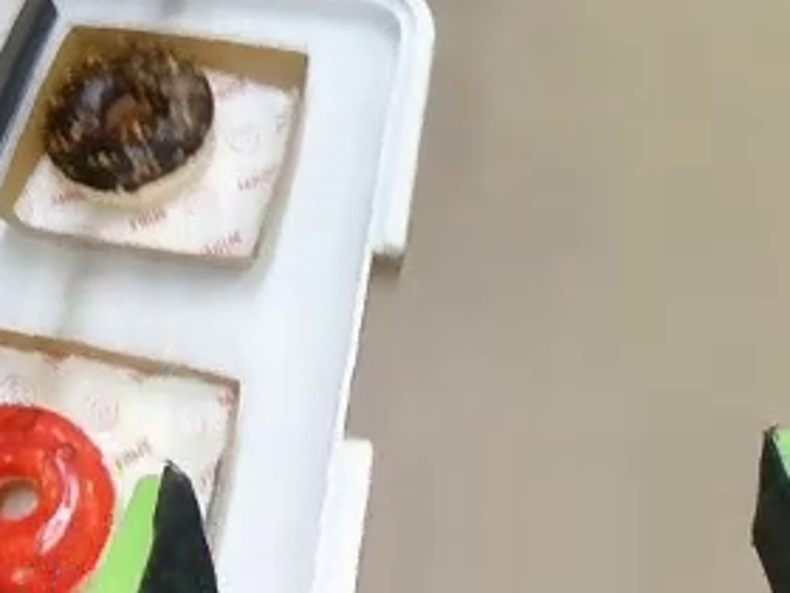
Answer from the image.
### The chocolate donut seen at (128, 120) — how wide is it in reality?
The span of the chocolate donut seen at (128, 120) from edge to edge is 90 millimetres.

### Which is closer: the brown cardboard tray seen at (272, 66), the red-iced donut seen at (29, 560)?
Depth-wise, of the brown cardboard tray seen at (272, 66) and the red-iced donut seen at (29, 560), the nearer is the red-iced donut.

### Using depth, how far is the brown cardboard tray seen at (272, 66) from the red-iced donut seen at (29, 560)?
From the brown cardboard tray seen at (272, 66) to the red-iced donut seen at (29, 560) it is 287 millimetres.

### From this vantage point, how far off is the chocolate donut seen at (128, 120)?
The camera is separated from the chocolate donut seen at (128, 120) by 522 millimetres.

